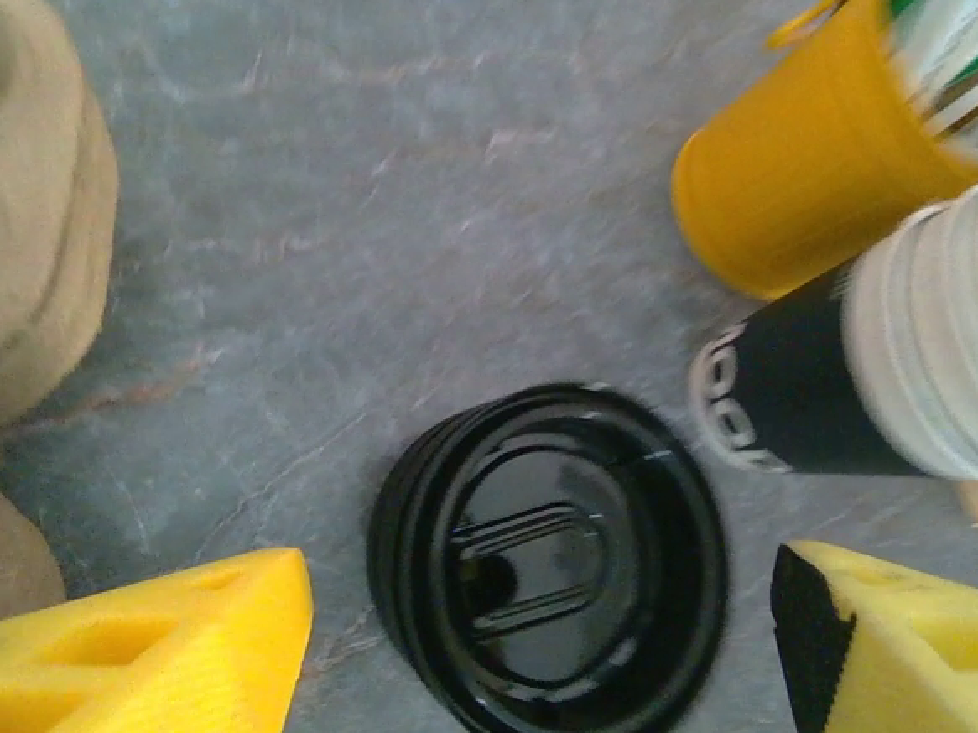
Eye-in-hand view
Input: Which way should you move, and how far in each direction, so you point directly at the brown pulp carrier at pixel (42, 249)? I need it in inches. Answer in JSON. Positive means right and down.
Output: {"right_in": -3.8, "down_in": -1.2}
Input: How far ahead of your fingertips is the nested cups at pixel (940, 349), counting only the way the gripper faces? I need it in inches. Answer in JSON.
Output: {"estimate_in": 3.3}
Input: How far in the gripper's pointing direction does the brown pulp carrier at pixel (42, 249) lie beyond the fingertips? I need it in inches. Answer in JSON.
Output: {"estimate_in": 2.0}
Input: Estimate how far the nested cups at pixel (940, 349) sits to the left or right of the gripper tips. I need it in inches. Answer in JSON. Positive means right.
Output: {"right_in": 4.1}
